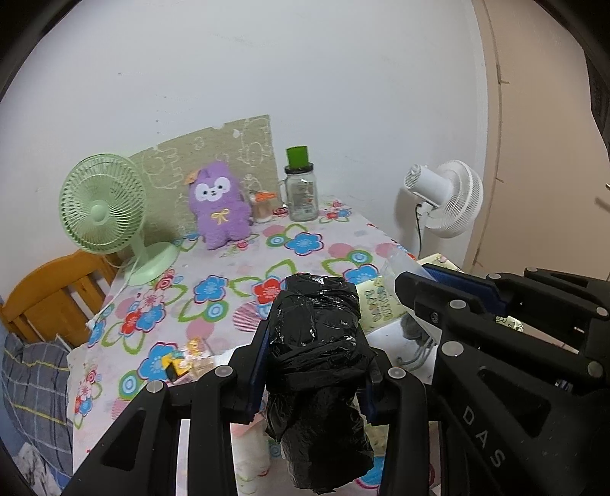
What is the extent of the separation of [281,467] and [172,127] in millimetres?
718

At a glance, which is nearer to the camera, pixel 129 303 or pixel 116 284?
pixel 129 303

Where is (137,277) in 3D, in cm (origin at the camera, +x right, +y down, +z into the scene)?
(-41.5, 2.6, 46.2)

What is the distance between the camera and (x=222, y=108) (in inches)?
19.12

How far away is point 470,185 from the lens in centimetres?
57.4

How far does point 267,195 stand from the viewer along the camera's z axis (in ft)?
1.855

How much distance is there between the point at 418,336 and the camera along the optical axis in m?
0.268

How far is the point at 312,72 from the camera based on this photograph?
1.640 ft

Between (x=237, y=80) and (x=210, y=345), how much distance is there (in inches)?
24.51

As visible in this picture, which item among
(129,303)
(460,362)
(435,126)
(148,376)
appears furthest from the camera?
(435,126)

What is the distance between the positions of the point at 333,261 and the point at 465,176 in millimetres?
564

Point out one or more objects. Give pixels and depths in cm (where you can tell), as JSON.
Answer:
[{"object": "white cable", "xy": [415, 355]}, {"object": "flowered table", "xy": [305, 244], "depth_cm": 51.1}]

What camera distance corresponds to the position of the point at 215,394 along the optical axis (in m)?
0.063

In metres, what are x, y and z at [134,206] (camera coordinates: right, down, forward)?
(-0.345, -0.119, 0.364)

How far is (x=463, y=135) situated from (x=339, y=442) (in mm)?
1203

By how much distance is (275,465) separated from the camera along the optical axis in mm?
181

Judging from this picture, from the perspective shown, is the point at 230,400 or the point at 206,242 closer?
the point at 230,400

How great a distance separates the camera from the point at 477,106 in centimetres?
70.2
